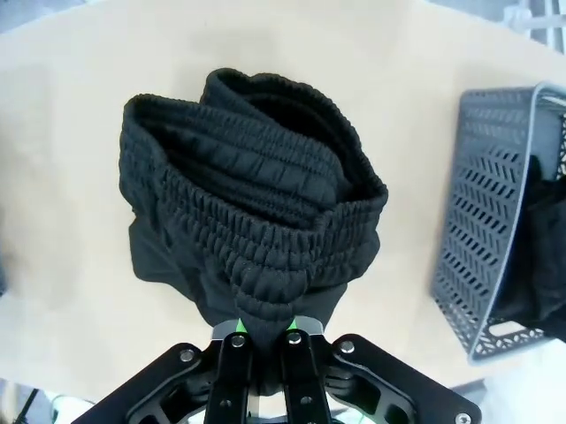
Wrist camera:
Prompt: Distance of the surface at [227, 356] from the lens?
Response: 0.096 m

Prompt: Tell which is farther away: the surface at [406, 54] or the surface at [29, 261].
Response: the surface at [29, 261]

Prompt: Of the surface at [16, 191] and the surface at [48, 321], which lies nearer to the camera?
Response: the surface at [16, 191]

